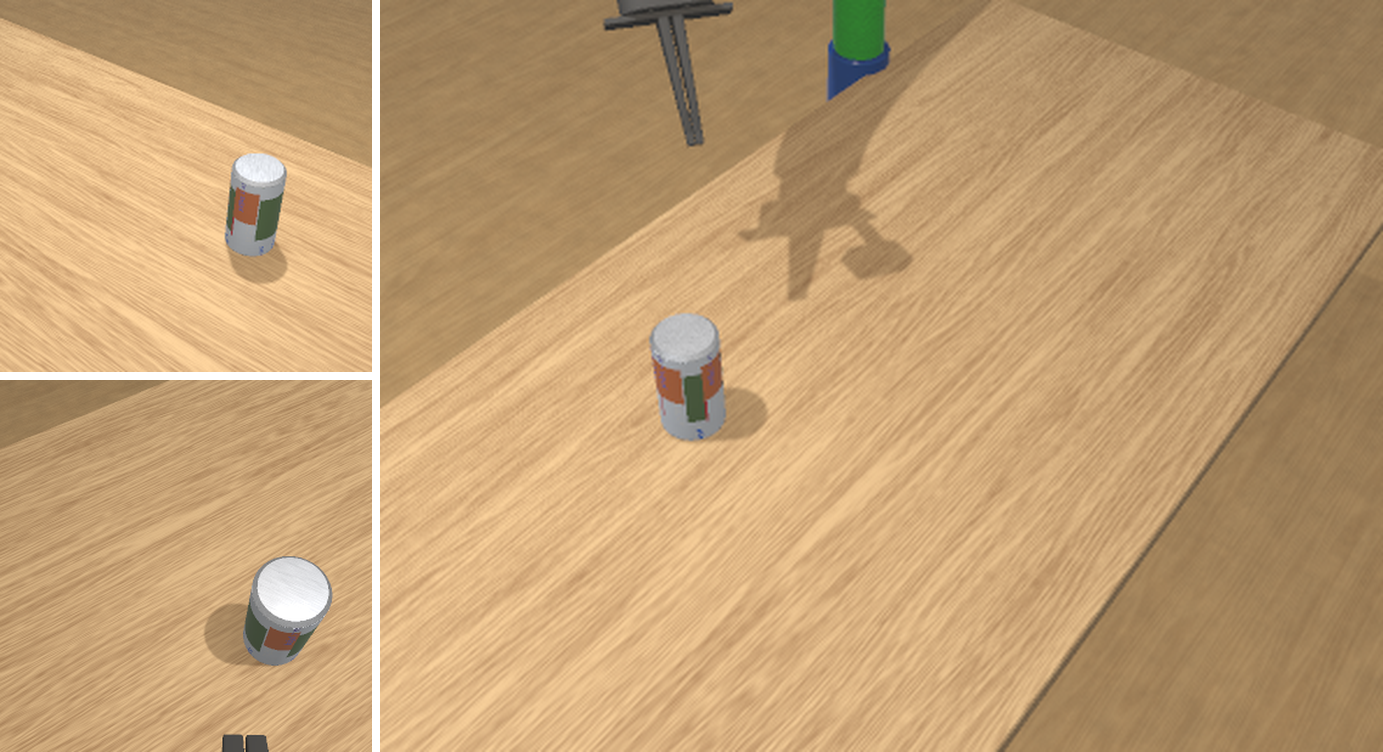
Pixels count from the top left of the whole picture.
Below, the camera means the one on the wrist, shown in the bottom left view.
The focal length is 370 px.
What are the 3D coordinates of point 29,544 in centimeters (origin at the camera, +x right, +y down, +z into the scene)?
(-19.4, -2.5, 48.6)

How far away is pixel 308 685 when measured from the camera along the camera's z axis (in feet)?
1.212

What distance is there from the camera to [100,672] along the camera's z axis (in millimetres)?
395

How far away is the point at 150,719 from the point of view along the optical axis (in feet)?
1.202

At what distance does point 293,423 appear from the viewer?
1.853 feet

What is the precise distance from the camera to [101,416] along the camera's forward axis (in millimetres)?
596

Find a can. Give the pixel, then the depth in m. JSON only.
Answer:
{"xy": [285, 609], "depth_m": 0.285}

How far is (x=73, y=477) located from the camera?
537 mm

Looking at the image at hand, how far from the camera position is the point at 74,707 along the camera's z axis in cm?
37.9

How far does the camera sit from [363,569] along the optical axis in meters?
0.433
